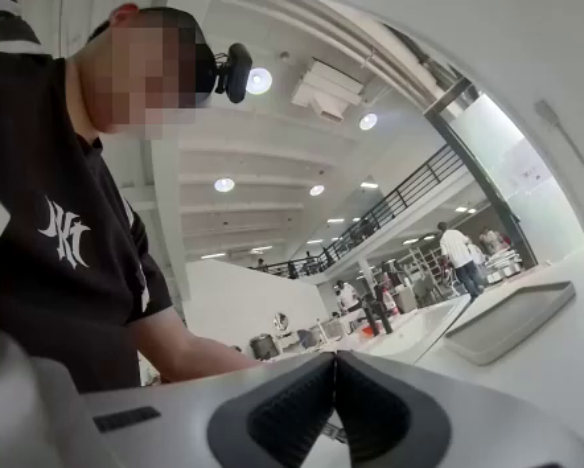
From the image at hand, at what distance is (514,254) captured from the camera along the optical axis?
6.969ft

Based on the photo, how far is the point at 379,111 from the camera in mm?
4847

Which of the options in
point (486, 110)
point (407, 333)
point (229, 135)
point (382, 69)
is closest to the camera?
point (407, 333)

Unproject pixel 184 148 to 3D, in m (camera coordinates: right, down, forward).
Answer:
(-2.533, -1.972, 4.399)

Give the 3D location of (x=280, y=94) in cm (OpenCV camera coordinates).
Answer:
(-34.8, -304.5, 401.5)

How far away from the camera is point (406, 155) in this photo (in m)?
4.97

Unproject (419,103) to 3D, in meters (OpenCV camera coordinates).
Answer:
(3.124, -3.524, 4.084)

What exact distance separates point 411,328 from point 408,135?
581.7 cm

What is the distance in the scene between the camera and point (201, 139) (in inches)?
172.39

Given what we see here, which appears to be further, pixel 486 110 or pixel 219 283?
pixel 219 283

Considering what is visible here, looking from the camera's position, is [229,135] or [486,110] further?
[229,135]

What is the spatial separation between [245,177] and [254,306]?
11.488ft

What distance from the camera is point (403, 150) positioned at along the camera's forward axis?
5006mm

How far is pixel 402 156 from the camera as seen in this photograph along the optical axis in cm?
505.3

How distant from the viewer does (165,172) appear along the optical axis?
1.50 m

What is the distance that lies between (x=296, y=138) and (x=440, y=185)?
13.202ft

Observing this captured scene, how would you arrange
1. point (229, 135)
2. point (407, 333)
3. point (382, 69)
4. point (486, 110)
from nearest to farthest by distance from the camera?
1. point (407, 333)
2. point (486, 110)
3. point (382, 69)
4. point (229, 135)

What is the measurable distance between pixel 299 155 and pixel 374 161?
7.453 ft

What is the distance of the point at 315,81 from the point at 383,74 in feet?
4.79

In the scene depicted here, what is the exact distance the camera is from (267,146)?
5142 millimetres

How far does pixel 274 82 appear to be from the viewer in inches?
147.40

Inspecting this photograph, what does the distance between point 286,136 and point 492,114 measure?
4549 millimetres

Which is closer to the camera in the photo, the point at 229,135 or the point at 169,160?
the point at 169,160
